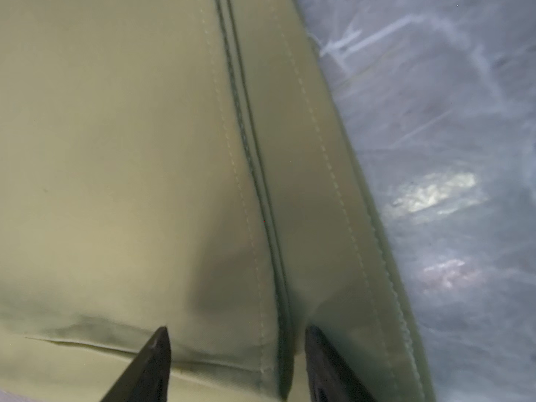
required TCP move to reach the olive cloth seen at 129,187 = 4 centimeters to the left, 4 centimeters up, 3 centimeters forward.
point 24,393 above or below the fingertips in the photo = Below.
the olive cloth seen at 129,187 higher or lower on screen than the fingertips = Higher.
